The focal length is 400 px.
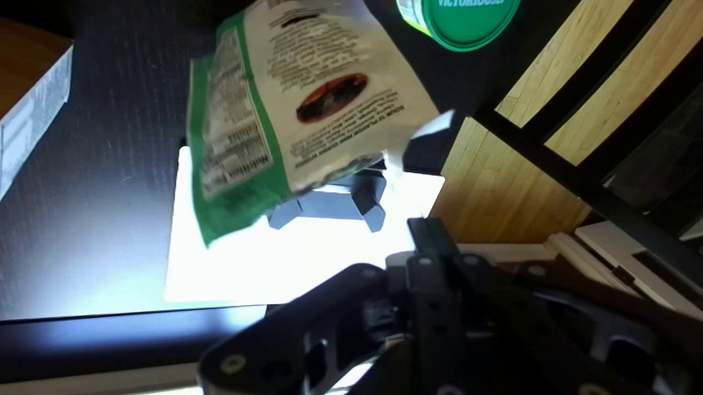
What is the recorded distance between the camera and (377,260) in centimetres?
53.5

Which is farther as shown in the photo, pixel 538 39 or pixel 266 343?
pixel 538 39

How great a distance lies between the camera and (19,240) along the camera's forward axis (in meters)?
0.37

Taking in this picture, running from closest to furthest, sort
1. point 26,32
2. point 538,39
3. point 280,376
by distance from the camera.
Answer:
1. point 280,376
2. point 26,32
3. point 538,39

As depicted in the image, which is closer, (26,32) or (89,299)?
(26,32)

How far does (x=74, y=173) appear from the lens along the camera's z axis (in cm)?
34.9

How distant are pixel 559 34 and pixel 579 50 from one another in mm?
134

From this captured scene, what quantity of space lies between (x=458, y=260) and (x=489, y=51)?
1.161 ft

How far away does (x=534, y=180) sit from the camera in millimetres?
1732

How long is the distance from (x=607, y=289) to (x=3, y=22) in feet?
1.20

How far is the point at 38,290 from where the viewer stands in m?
0.41

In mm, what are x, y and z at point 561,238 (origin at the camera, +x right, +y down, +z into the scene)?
(1055, 197, 2052)

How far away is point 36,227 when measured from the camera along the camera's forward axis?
1.203 ft

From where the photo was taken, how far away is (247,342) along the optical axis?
3.60 inches

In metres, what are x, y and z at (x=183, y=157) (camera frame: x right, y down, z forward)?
(-0.156, -0.039, 0.368)

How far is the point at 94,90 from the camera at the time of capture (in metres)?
0.32

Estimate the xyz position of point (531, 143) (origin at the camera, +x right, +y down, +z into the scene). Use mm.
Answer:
(322, -102, 728)

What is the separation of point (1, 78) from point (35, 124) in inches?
1.23

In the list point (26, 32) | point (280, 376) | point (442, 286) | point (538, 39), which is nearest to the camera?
point (280, 376)

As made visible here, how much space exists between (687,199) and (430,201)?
16.91 inches

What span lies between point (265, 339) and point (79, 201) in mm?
357

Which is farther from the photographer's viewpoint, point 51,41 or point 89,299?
point 89,299

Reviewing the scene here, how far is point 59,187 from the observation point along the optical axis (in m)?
0.35
